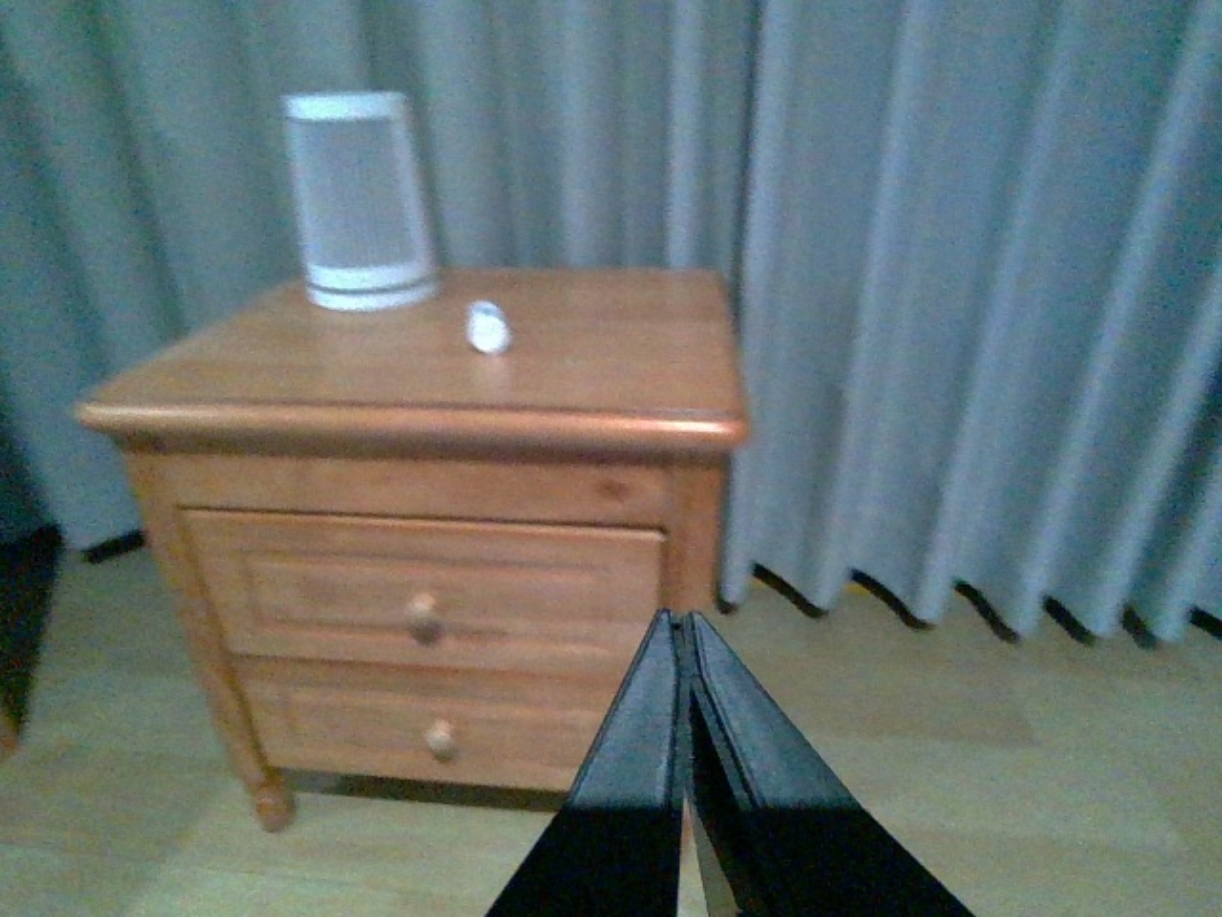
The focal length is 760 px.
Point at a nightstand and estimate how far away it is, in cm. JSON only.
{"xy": [594, 373], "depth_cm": 57.1}
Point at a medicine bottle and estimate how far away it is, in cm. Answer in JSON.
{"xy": [491, 325], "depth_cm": 61.2}
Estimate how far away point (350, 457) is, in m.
0.541
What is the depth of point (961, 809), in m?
0.809
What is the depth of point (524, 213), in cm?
88.9
